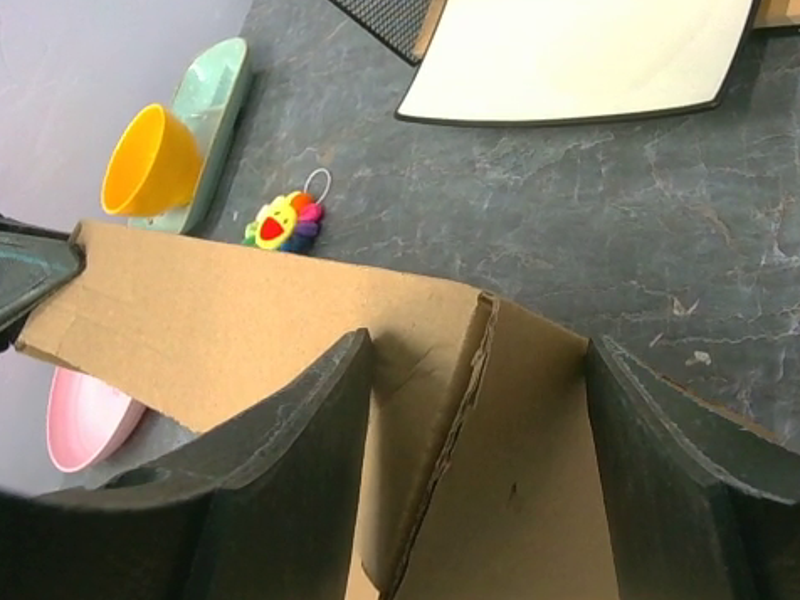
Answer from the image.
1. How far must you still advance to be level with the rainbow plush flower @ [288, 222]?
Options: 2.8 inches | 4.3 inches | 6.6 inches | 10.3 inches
10.3 inches
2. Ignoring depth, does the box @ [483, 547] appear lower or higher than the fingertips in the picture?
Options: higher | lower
lower
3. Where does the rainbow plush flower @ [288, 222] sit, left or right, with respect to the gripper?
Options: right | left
left
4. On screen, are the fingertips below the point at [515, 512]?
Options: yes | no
no
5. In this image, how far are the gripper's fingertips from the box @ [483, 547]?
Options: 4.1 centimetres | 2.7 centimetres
4.1 centimetres
